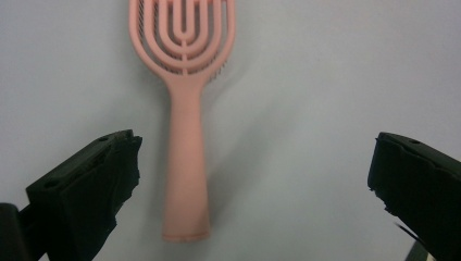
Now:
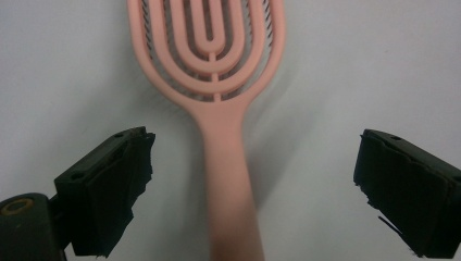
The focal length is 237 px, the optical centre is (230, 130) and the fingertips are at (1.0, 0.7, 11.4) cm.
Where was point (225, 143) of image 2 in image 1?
[186, 104]
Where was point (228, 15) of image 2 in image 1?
[199, 18]
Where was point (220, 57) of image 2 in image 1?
[189, 44]
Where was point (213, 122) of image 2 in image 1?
[180, 89]
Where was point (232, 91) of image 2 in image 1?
[196, 69]
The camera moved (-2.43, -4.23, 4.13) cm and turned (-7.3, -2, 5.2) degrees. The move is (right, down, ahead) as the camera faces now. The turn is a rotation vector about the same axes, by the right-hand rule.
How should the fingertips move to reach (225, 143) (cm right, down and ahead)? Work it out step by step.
In image 1: (186, 104)
Lens distortion: small
With the camera's turn undone = (186, 104) rotated by (7.3, 2, -5.2) degrees = (190, 77)
Disparity in y = 77 - 143 = -66 px
Pixels from centre = 77 - 130 = -53 px
Depth = (focal length × move down - pixels from centre × move ahead) / disparity = (237 × (-4.23) - (-53) × 4.13) / (-66) = (-1002.51 - (-218.89)) / (-66) = -783.62 / (-66) = 11.9 cm
Right of the camera = (x - centre x) × depth / focal length = (225 - 230) × 11.9 / 237 = -0.3 cm
Down from the camera = (y - centre y) × depth / focal length = (143 - 130) × 11.9 / 237 = 0.7 cm
Offset = (right, down, depth) - fingertips = (-0.3, 0.7, 11.9) - (1.0, 0.7, 11.4) = (-1.3, 0.0, 0.5) cm
Between the fingers? yes
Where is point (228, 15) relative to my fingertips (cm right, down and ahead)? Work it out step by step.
In image 1: (199, 18)
Lens distortion: small
With the camera's turn undone = (199, 18) rotated by (7.3, 2, -5.2) degrees = (193, -18)
Disparity in x = 193 - 228 = -35 px
Pixels from centre = 193 - 230 = -37 px
Depth = (focal length × move right - pixels from centre × move ahead) / disparity = (237 × (-2.43) - (-37) × 4.13) / (-35) = (-575.91 - (-152.81)) / (-35) = -423.1 / (-35) = 12.1 cm
Right of the camera = (x - centre x) × depth / focal length = (228 - 230) × 12.1 / 237 = -0.1 cm
Down from the camera = (y - centre y) × depth / focal length = (15 - 130) × 12.1 / 237 = -5.9 cm
Offset = (right, down, depth) - fingertips = (-0.1, -5.9, 12.1) - (1.0, 0.7, 11.4) = (-1.1, -6.6, 0.7) cm
Between the fingers? no
